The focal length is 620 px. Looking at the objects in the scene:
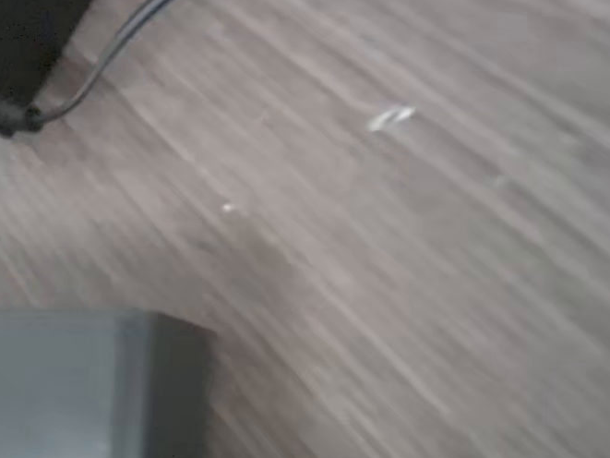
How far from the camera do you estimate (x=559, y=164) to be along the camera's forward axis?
10.3cm

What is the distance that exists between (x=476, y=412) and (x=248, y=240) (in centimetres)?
4.2

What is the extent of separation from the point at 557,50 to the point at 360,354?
0.048 meters

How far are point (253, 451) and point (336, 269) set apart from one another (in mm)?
31

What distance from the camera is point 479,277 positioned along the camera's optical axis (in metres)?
0.102

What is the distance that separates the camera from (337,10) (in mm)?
118

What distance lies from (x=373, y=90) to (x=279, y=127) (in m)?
0.015

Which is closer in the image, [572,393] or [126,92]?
[572,393]

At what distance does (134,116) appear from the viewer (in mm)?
125

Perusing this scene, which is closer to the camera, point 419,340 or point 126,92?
point 419,340

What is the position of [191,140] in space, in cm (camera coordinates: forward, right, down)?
(12.0, -2.2, -1.6)

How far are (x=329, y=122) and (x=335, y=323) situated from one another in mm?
32

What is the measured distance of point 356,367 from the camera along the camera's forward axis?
103mm

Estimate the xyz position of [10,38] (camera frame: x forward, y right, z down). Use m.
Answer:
(0.120, -0.059, -0.038)

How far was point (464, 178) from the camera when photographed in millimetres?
106

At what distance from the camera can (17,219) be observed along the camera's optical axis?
128mm

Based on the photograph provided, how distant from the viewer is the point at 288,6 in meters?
0.121

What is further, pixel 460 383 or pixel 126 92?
pixel 126 92

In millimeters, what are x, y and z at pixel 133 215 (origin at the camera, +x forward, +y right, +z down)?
(120, -33, -3)

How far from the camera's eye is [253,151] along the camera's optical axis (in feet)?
0.381

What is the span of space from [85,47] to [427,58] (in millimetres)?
69
